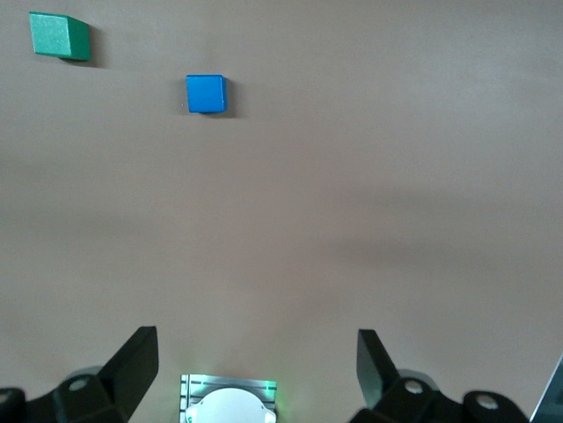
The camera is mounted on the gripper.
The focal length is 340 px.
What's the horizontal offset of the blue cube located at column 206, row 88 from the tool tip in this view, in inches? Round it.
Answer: About 4 inches to the left, I think.
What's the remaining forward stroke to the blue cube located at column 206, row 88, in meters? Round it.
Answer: 0.33 meters or so.
